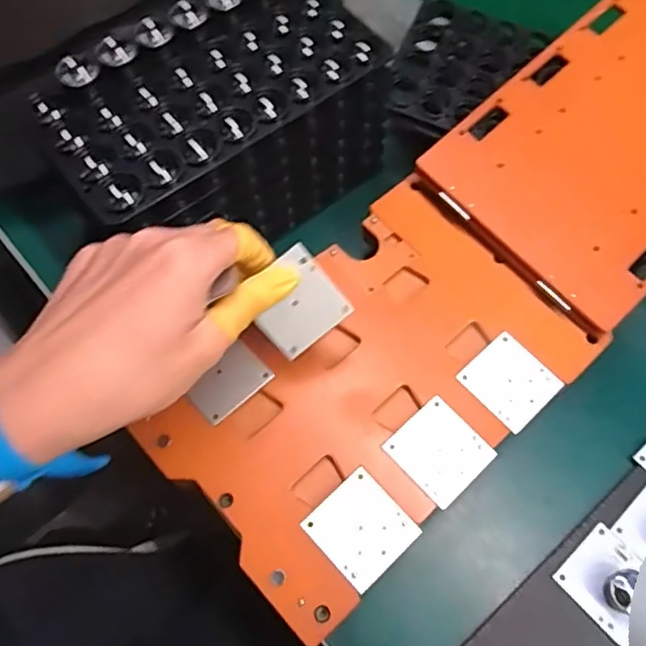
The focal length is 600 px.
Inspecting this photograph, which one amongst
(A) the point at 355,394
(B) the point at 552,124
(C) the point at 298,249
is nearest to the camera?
(C) the point at 298,249

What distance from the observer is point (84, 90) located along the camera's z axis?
1.104ft

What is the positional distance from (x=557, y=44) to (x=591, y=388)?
23.5 centimetres

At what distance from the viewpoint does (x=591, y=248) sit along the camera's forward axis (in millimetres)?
354

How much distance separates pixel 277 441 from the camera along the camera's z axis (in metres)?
0.33

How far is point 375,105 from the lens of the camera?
1.276ft

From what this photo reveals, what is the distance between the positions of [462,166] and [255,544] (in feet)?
0.85

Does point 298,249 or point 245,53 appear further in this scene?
point 245,53

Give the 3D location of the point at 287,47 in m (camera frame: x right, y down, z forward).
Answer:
(-0.020, -0.161, 0.359)

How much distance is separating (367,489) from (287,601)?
68 millimetres

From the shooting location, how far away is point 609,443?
35.4 centimetres

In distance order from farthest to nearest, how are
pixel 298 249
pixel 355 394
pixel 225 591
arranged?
pixel 225 591
pixel 355 394
pixel 298 249

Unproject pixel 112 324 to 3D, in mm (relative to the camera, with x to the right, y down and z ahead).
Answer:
(-87, 1, 259)

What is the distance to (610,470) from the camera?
34.5 cm

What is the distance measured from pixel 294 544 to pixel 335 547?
0.071 ft

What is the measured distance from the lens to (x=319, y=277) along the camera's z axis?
315 mm

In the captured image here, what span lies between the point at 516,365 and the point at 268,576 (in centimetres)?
18.0

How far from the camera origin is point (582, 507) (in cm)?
33.7

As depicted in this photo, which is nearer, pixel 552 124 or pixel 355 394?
pixel 355 394

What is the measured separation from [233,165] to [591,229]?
0.22 m

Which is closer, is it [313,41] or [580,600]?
[580,600]

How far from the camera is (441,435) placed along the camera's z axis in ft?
1.08

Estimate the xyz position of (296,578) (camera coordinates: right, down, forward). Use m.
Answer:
(-0.013, 0.130, 0.301)
